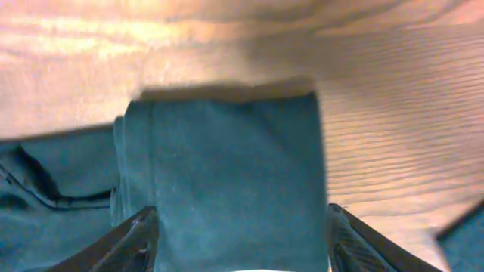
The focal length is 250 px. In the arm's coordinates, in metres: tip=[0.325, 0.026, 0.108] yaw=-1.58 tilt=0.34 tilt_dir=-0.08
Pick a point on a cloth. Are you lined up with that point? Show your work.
Cloth: at (217, 159)
Spot straight below the gripper: (236, 167)
Offset right in the image ≈ -0.016 m
Offset up in the image ≈ 0.006 m
Image right, in the arm's axes = (cos(yaw), sin(yaw)) = (cos(-1.58), sin(-1.58)) = (-0.009, -1.000)
Image up, in the arm's axes = (-sin(yaw), cos(yaw)) = (1.000, -0.009)
Move = offset right × image right + offset up × image up = -0.016 × (-0.009, -1.000) + 0.006 × (1.000, -0.009) = (0.006, 0.016) m
Goal = tip + move = (0.325, 0.026) + (0.006, 0.016) = (0.331, 0.042) m
Length of the move = √(0.006² + 0.016²) = 0.017 m
Lined up (within 0.02 m)? 0.017 < 0.02, so yes
